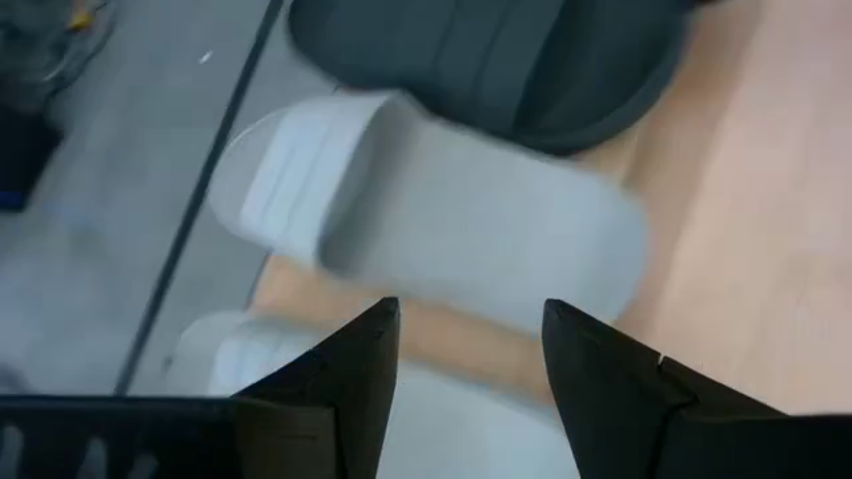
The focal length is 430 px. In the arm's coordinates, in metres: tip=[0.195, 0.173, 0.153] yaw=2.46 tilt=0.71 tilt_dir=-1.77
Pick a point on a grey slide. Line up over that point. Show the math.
Grey slide: at (439, 228)
Spot straight below the gripper: (548, 343)
Error right in the image ≈ -0.041 m
Error up in the image ≈ 0.055 m
Image right, in the arm's axes = (cos(yaw), sin(yaw)) = (cos(2.46), sin(2.46)) = (-0.777, 0.630)
Image up, in the arm's axes = (-sin(yaw), cos(yaw)) = (-0.630, -0.777)
Move = error right * image right + error up * image up = -0.041 * (-0.777, 0.630) + 0.055 * (-0.630, -0.777) = (-0.003, -0.069) m
New position = tip + move = (0.195, 0.173) + (-0.003, -0.069) = (0.192, 0.104) m
Length of the move = sqrt((-0.003)^2 + (-0.069)^2) = 0.069 m
Lined up to begin with (within 0.02 m)? 0.069 >= 0.02, so no
